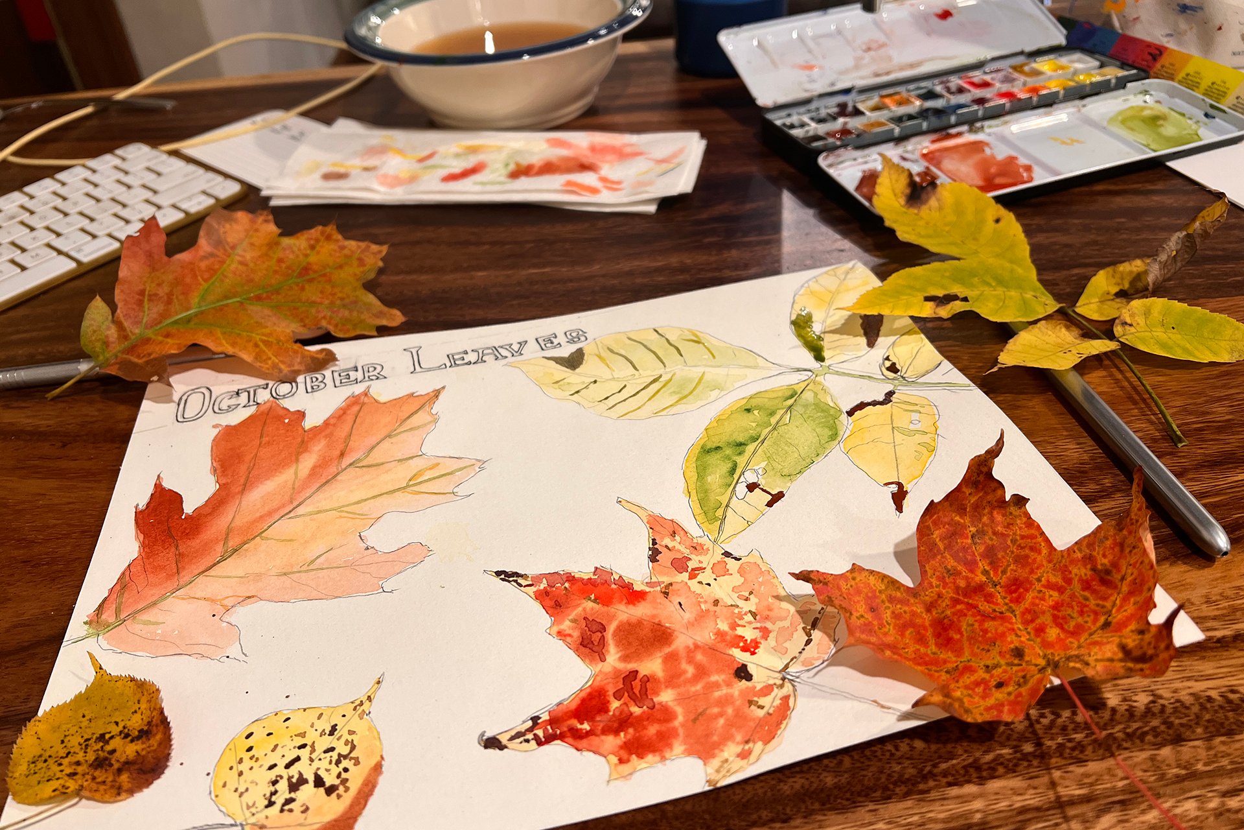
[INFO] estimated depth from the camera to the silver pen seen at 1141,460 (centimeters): 28.4
